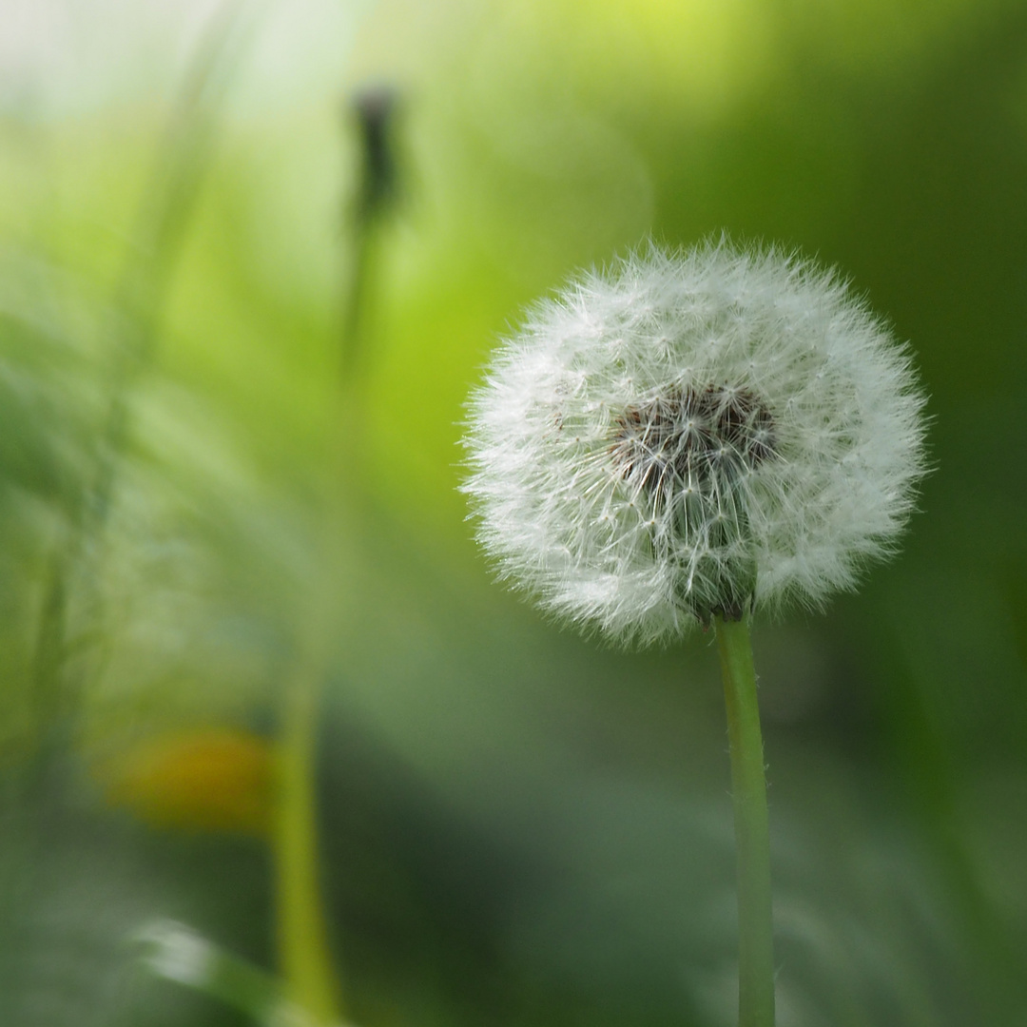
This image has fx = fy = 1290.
the surface at [789, 302] to the dandelion seed at pixel [694, 441] dist (millimeters)	22
the dark center of seed head depth value (millimeters)	126
range the surface at [834, 431] to the dark center of seed head at pixel [692, 438] (millimeters)	16
the surface at [1007, 205]/the surface at [834, 431] farther from lens	surface at [1007, 205]
distance from camera to the dandelion seed (millimeters)	125
lens-to-surface at [789, 302] distance (millimeters)	137
